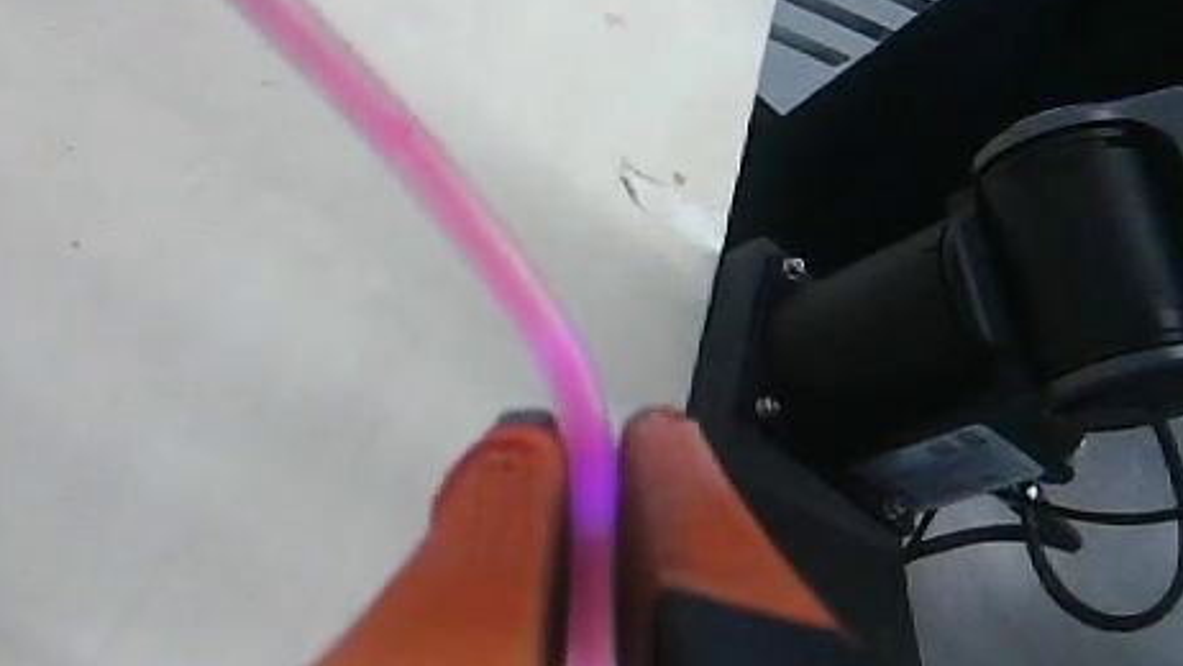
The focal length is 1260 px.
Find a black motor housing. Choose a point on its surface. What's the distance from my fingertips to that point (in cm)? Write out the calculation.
Where the fingertips would meet: pixel (601, 497), depth ≈ 12.0 cm
Black motor housing: pixel (1053, 298), depth ≈ 39.4 cm
Forward = object depth − fingertip depth = 39.4 − 12.0 = 27.4 cm
Right of the fingertips ≈ 14.4 cm
Down from the fingertips ≈ 1.1 cm
Distance = √(forward² + right² + down²) = √(27.4² + 14.4² + 1.1²) = 31.0 cm
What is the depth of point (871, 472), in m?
0.470
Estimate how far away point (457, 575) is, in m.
0.085
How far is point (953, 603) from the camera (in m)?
1.995
